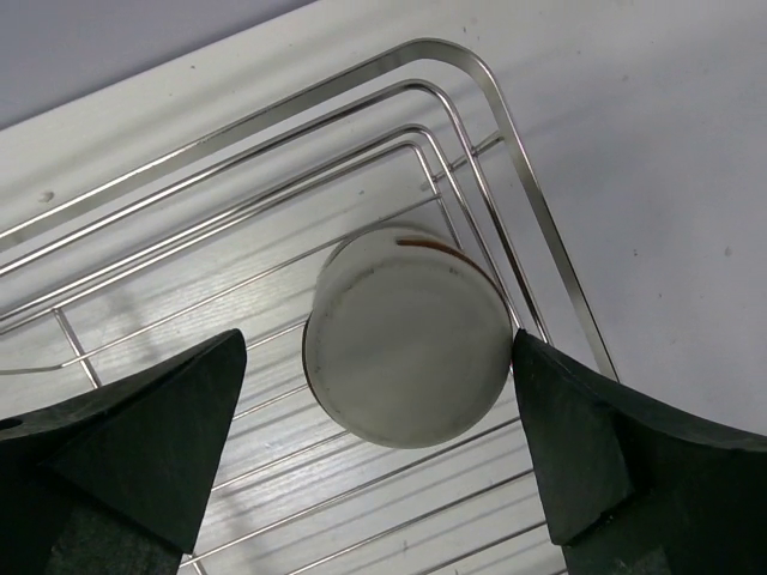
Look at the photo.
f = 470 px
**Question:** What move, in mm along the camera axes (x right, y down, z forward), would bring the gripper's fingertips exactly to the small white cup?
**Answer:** [10, -4, -12]

